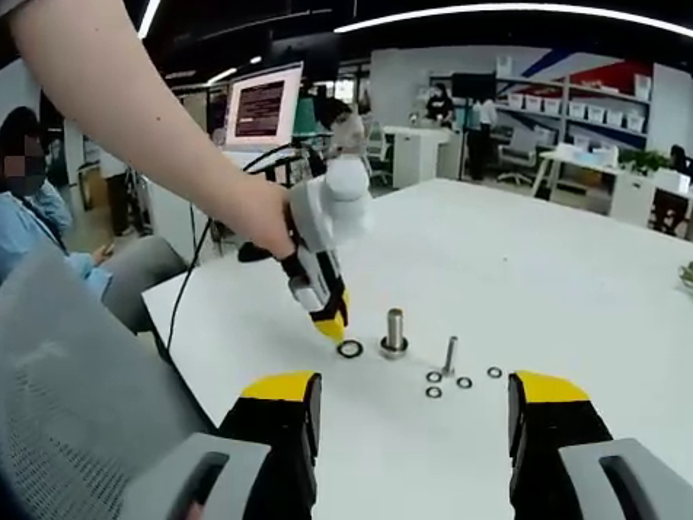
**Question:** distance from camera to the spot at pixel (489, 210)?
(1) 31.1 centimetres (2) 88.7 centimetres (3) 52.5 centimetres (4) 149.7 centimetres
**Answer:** 2

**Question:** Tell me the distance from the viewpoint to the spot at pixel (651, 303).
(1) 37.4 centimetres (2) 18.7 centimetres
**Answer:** 1

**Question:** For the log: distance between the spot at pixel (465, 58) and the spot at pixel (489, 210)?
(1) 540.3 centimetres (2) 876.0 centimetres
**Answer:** 1

